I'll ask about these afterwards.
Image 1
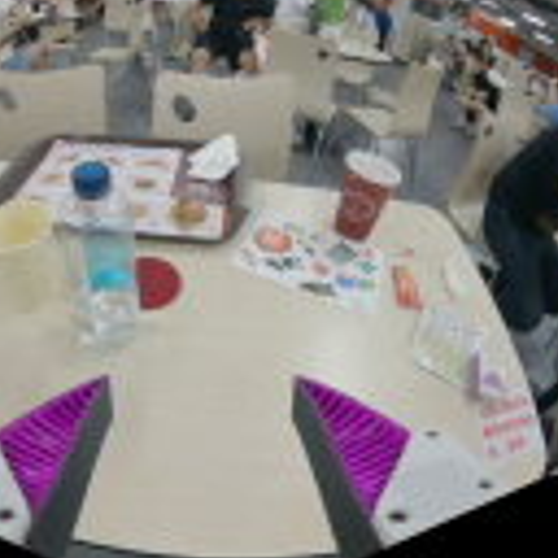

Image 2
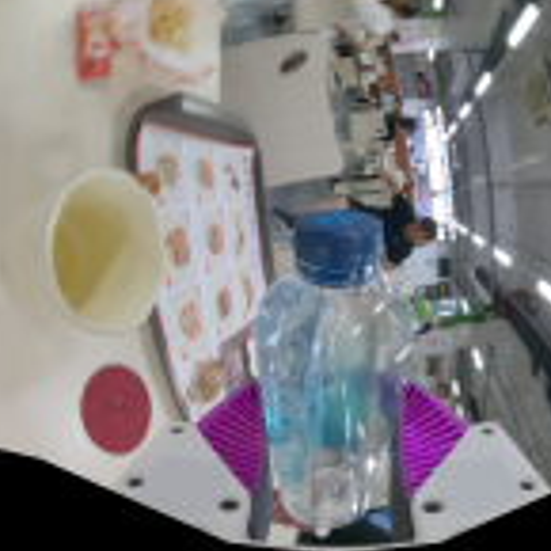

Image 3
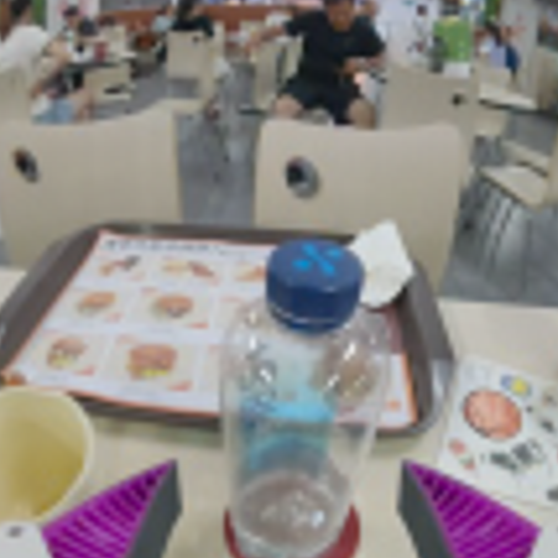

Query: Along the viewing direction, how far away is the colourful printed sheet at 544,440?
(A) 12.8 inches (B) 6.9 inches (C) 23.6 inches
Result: (A)
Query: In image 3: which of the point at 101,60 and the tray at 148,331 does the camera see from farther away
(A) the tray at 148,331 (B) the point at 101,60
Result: (B)
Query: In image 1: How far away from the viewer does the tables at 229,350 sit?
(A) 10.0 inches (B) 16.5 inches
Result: (B)
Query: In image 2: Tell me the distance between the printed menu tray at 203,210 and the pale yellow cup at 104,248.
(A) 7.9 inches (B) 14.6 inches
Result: (A)
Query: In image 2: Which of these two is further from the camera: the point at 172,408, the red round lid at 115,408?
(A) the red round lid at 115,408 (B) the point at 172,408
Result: (B)
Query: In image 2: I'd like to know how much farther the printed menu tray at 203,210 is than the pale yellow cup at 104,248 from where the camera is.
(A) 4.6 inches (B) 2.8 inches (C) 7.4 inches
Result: (C)
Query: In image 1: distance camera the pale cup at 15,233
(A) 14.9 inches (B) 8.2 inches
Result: (A)
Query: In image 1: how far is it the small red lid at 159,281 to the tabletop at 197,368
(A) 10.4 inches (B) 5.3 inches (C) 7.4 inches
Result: (B)
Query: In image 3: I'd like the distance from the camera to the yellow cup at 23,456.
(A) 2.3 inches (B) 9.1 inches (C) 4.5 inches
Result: (B)
